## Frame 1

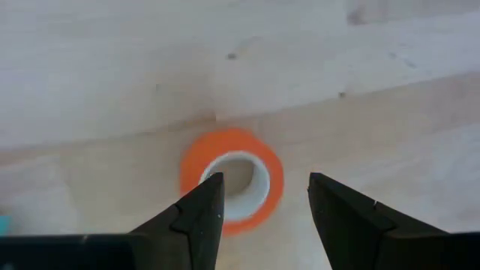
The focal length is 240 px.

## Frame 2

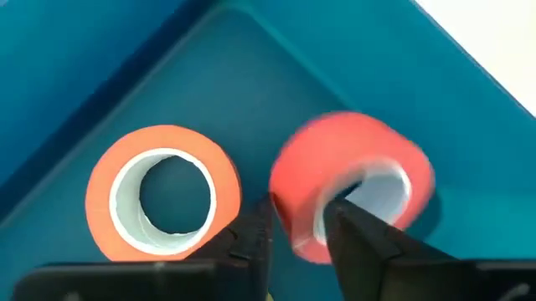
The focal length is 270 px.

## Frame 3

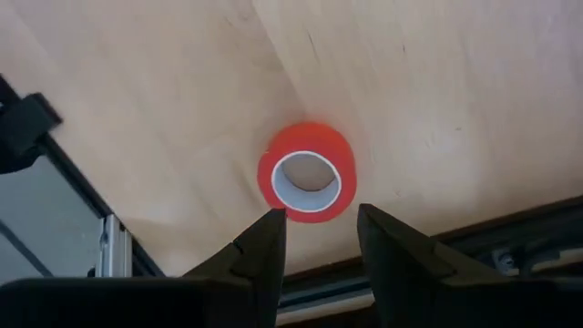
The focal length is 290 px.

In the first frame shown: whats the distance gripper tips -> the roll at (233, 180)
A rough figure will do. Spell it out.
Fifty-eight millimetres

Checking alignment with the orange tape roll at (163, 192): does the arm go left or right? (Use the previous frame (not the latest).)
Left

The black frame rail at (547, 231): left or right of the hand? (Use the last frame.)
Right

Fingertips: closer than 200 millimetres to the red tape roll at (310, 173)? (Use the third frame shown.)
Yes

